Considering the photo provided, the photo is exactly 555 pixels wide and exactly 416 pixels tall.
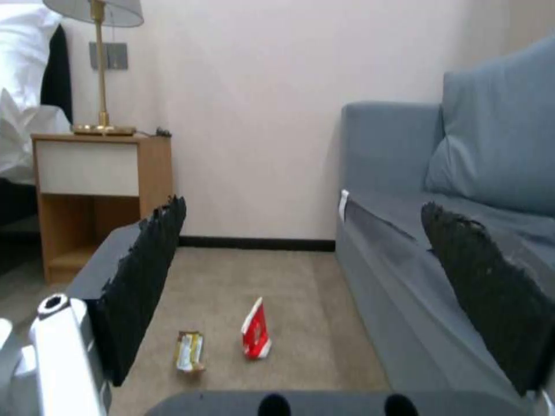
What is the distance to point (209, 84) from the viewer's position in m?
1.38

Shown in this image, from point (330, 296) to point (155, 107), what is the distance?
3.528 ft

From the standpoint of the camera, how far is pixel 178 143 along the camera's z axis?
141.4cm

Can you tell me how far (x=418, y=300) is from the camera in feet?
1.67

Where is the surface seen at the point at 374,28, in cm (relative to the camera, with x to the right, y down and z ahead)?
(45.9, -65.3, 134.0)

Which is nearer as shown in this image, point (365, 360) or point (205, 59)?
point (365, 360)

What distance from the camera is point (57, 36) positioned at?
1289mm

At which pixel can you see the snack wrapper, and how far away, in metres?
(190,352), 0.774 metres

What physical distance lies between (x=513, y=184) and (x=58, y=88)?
1.87 meters

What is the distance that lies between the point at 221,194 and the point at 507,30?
1516 mm

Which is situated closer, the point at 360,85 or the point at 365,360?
the point at 365,360

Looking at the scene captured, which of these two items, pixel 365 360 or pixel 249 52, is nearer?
pixel 365 360

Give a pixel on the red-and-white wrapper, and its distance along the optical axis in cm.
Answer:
(255, 331), 80.9 cm

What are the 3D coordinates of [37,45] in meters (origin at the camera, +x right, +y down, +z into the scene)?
(-1.038, -0.532, 1.203)

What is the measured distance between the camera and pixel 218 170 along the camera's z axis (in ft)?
4.70

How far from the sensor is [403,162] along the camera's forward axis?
1.24 metres

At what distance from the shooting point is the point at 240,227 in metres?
1.47

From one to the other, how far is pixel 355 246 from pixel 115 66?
1.29 meters

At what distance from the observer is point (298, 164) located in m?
1.43
